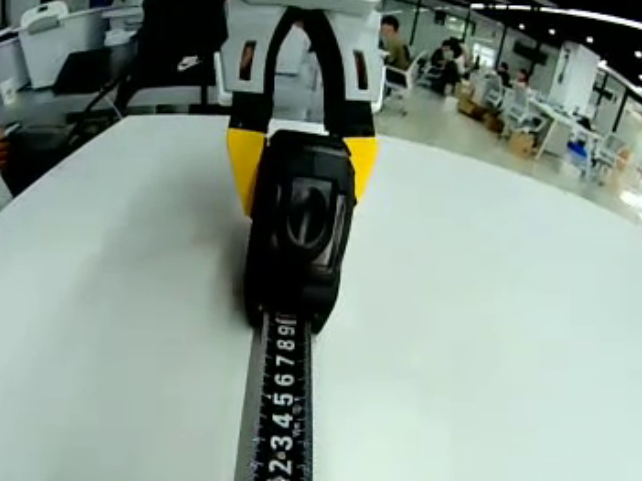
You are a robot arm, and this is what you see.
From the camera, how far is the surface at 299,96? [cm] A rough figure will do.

113 centimetres.

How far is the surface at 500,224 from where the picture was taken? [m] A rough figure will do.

0.38 metres.

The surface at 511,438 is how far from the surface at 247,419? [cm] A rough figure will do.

13 centimetres.

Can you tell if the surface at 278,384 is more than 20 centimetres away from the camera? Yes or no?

No.

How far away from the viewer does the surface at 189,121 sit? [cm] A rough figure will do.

50 centimetres.

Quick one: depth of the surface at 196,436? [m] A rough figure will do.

0.14 metres.

